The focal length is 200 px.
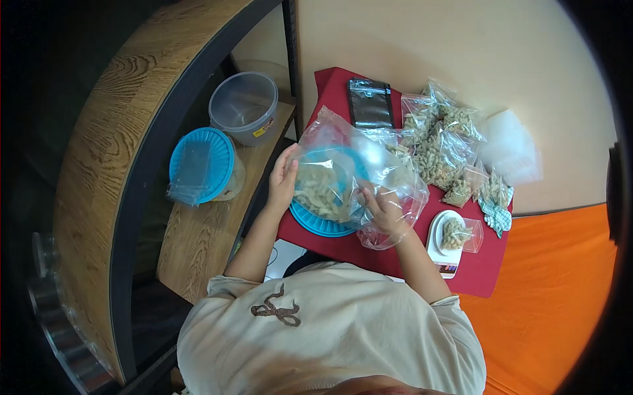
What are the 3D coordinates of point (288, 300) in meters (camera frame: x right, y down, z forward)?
(-0.030, 0.131, 0.223)

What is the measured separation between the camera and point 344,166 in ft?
1.29

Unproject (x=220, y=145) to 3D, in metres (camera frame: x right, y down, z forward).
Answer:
(-0.250, -0.132, 0.493)

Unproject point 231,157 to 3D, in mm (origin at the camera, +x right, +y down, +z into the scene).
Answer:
(-210, -94, 486)

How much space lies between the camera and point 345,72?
19.49 inches

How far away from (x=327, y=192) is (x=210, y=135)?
361 millimetres

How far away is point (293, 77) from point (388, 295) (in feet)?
2.14

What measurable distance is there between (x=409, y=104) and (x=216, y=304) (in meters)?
0.57

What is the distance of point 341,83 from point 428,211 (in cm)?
41.3

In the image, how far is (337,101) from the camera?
0.48 meters

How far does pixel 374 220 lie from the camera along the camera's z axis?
1.166 ft

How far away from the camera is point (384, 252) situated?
1.510 ft

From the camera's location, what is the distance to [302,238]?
1.487 feet

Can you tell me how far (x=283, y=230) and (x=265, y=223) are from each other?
8.1 centimetres

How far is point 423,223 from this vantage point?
45.6cm

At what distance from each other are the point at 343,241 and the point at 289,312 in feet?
0.86

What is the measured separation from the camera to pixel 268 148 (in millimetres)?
696

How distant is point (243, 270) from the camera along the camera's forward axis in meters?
0.37
